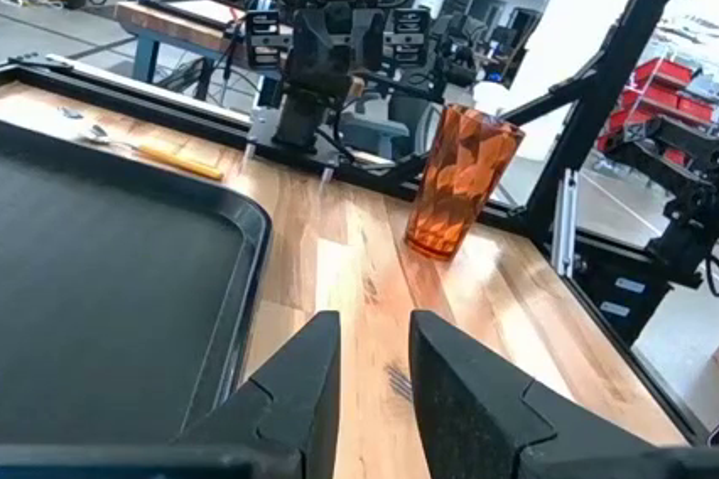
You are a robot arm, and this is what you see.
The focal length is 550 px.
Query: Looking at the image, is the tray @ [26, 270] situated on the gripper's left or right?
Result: Left
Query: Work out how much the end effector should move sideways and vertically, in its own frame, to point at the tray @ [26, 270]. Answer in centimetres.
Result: Left by 21.6 cm; down by 8.7 cm
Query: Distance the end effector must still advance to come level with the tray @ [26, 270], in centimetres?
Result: About 24.0 cm
